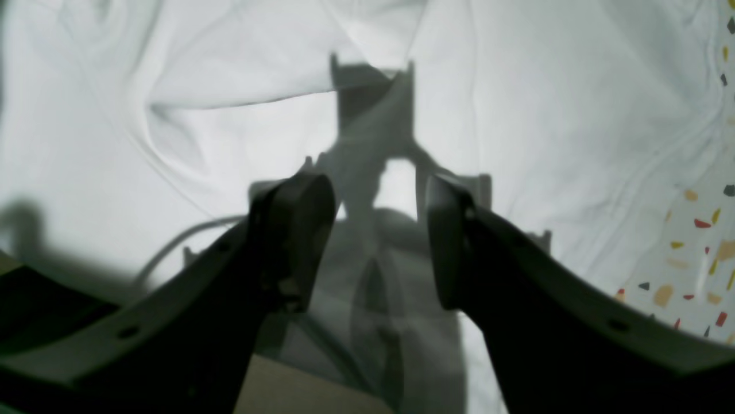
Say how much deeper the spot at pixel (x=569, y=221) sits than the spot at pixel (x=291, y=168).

23mm

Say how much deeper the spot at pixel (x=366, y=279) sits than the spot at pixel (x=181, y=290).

97mm

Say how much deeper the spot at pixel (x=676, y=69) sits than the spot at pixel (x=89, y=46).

37mm

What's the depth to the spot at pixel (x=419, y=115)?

148mm

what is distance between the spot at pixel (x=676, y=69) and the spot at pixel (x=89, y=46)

275mm

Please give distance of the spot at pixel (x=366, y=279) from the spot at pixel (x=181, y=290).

106mm

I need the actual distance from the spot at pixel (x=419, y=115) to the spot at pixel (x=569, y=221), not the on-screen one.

101mm

